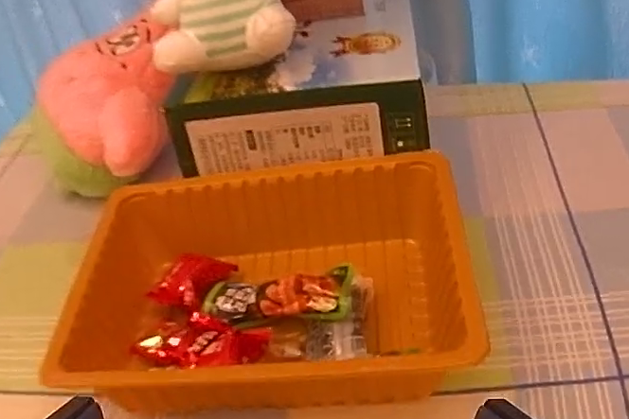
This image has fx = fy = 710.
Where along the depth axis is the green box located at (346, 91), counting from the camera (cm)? 51.6 cm.
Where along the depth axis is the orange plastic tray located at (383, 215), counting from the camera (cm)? 54.9 cm.
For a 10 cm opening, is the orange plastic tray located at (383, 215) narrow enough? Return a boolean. False
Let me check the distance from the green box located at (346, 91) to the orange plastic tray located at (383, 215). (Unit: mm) 101 mm.
